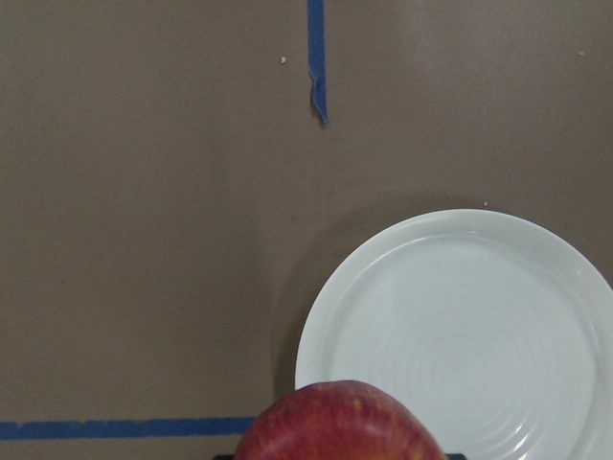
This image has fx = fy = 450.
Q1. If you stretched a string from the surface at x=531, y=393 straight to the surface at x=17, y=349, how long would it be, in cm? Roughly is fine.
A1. approximately 29 centimeters

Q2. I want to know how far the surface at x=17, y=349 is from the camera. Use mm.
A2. approximately 247 millimeters

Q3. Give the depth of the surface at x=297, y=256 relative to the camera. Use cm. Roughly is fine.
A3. approximately 26 centimeters

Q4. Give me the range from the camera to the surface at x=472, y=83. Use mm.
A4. approximately 267 millimeters

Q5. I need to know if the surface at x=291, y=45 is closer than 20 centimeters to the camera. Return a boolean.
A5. false

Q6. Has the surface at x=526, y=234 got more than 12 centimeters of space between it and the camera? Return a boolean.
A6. true

